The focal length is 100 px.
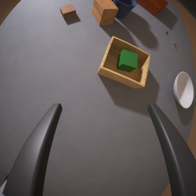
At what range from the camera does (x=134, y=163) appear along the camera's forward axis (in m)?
0.291

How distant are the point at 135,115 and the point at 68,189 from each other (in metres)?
0.375

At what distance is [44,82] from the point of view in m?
0.259

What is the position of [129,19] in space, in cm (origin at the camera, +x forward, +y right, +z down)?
(31.1, 13.0, -33.0)

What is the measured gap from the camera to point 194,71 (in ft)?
1.205

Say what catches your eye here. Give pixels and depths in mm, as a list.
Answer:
- bin (112, 63): 287 mm
- block (127, 61): 245 mm
- bowl (183, 89): 333 mm
- cup (124, 7): 231 mm

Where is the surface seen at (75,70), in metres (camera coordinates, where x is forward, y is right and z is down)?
(0.274, -0.064, -0.079)

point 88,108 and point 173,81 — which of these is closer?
point 88,108

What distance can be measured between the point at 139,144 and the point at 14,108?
436 mm

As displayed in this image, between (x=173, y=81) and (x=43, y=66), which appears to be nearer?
(x=43, y=66)

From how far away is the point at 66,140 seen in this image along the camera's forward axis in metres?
0.262

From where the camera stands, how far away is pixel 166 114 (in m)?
0.317

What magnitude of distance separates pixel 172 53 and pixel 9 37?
2.375 ft

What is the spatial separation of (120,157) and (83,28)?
0.454 meters

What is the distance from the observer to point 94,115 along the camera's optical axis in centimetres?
27.7

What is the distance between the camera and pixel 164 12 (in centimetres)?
36.2

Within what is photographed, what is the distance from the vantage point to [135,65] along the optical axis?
24.9 centimetres
